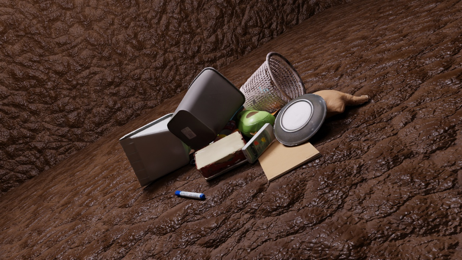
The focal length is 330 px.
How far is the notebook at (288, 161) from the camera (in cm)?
94.3
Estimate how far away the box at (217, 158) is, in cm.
103.1
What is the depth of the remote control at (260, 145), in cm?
100.7
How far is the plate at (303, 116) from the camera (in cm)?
97.4
